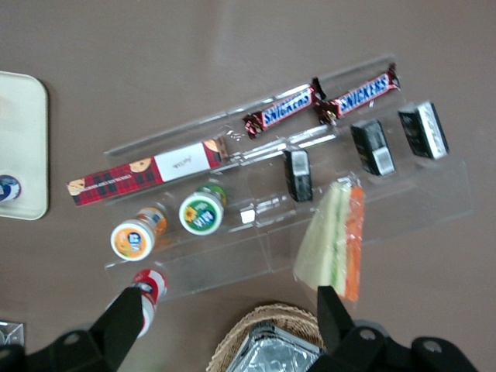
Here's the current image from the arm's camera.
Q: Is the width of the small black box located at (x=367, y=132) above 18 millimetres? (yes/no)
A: Yes
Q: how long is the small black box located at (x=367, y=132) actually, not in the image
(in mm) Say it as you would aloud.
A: Seventy-eight millimetres
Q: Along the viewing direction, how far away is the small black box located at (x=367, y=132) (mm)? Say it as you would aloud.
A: Three hundred eighty-nine millimetres
